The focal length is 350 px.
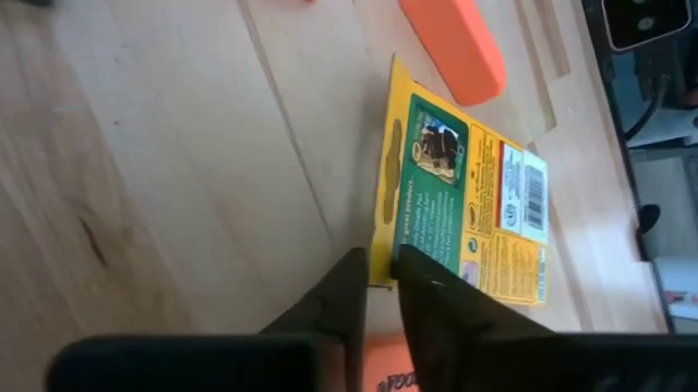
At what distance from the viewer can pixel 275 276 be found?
0.097 metres

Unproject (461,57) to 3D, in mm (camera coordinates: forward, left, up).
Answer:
(140, -44, 57)

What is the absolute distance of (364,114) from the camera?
12.2 centimetres

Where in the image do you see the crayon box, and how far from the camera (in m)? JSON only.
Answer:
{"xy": [464, 196], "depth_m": 0.127}

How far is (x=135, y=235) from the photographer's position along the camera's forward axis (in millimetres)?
78

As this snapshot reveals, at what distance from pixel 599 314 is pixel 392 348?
191 millimetres

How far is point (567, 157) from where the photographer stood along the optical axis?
21.7 centimetres

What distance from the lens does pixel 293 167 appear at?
0.103 meters

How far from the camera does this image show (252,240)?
9.4 cm

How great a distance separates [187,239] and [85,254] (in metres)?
0.020

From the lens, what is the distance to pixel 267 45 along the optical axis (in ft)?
0.334

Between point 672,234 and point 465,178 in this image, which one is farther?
point 672,234

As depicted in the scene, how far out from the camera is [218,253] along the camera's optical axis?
0.089m

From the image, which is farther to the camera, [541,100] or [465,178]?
[541,100]

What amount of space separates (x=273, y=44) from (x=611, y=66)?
276 millimetres

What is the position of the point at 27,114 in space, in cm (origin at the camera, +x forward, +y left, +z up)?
(6.9, 6.4, 1.7)

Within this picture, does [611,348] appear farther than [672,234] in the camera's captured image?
No

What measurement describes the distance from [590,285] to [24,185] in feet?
0.883
